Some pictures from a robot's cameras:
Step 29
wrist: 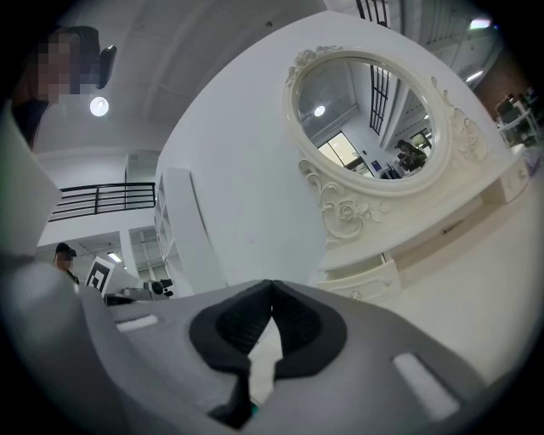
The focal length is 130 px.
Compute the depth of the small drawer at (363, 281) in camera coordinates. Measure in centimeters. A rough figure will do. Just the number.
20
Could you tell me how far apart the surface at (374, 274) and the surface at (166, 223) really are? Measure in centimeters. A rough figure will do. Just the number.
136
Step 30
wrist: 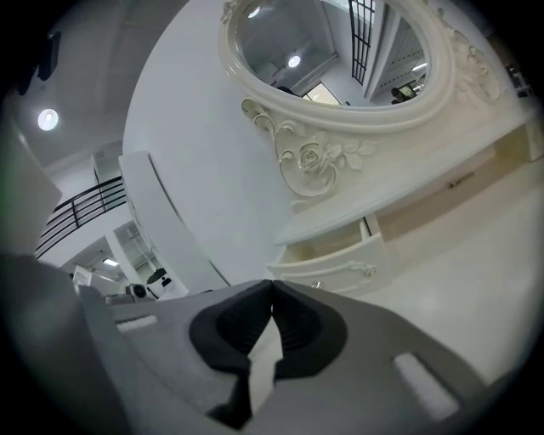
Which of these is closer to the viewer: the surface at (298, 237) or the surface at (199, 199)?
surface at (298, 237)
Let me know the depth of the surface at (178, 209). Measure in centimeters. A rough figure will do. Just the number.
79
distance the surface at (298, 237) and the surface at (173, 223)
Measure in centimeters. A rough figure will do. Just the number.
93
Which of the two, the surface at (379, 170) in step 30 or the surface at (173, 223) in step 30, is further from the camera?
surface at (173, 223) in step 30
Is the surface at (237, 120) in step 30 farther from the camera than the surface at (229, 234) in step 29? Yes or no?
no
